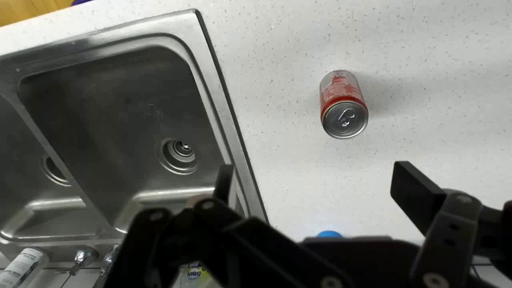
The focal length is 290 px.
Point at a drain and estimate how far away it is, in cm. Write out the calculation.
Pixel: (177, 155)
Edges: (158, 151), (196, 161)
Span in the image = √((196 - 158)² + (161 - 151)²) = 39 px
Physical span ≈ 10.1 cm
Distance = focal length × physical span / span in the image = 290 × 10.1 / 39 = 75.1 cm
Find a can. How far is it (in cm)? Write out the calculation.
Pixel: (344, 109)
Edges: (320, 105), (365, 103)
Span in the image = √((365 - 320)² + (105 - 103)²) = 45 px
Physical span ≈ 5.2 cm
Distance = focal length × physical span / span in the image = 290 × 5.2 / 45 = 33.5 cm
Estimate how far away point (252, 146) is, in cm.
53.0
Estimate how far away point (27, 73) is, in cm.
50.3
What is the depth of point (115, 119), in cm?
68.7
